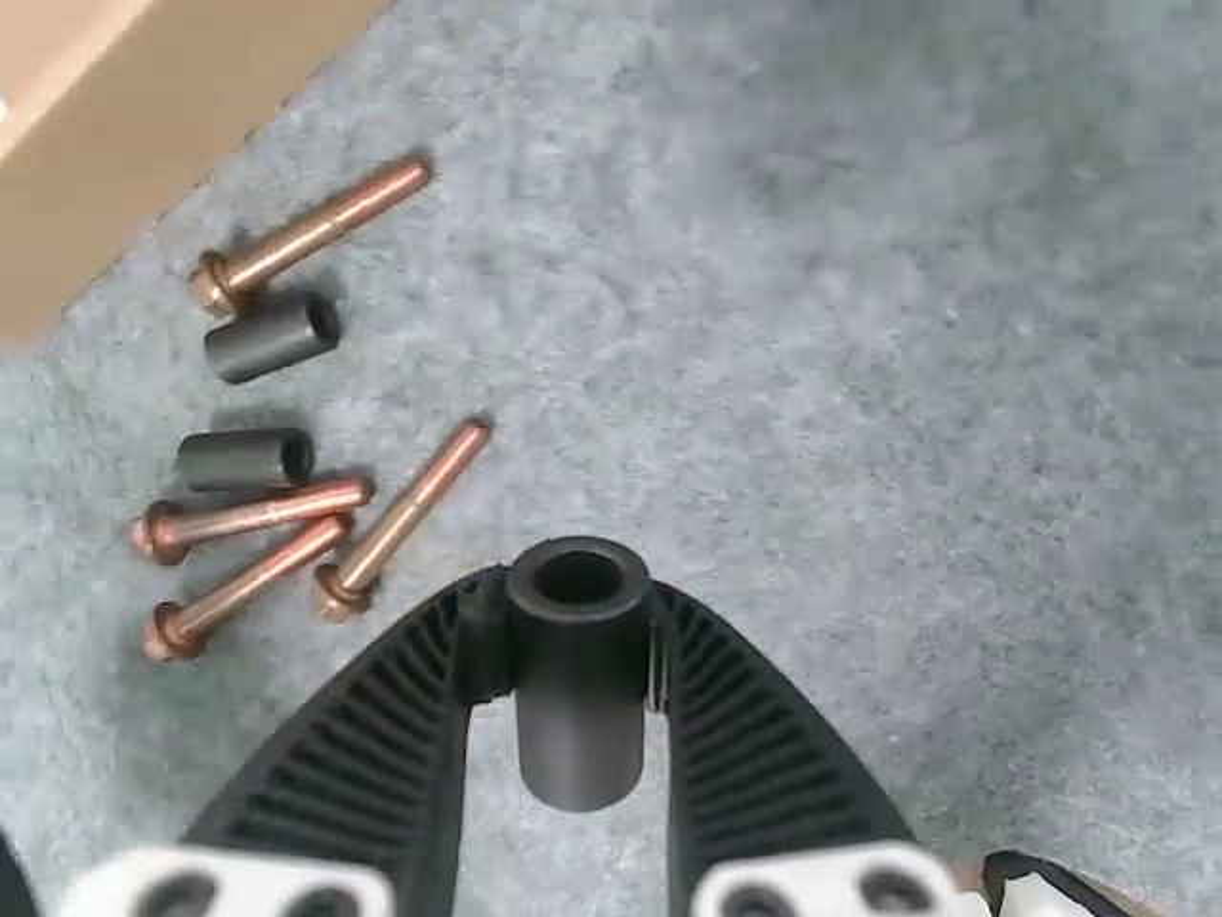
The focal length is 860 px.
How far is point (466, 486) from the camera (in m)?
0.261
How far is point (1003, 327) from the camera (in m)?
0.230
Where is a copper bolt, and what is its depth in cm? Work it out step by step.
Location: (222, 281)
Edges: (193, 294), (418, 190)
Size in pixels = √((418 - 193)² + (294 - 190)²) = 248 px
Real size ≈ 7.0 cm
Distance from the camera = focal length · real size / size in pixels = 860 · 7.0 / 248 = 24.3 cm
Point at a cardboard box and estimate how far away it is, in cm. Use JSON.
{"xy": [128, 94], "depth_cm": 19.9}
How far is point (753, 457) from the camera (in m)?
0.246
